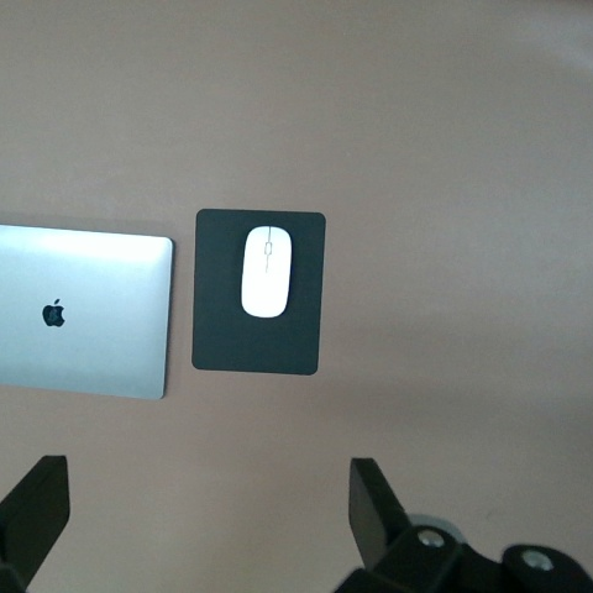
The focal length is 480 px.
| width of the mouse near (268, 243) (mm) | 58 |
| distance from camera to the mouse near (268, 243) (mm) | 601 |
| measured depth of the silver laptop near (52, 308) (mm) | 629 |
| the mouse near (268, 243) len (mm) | 114 |
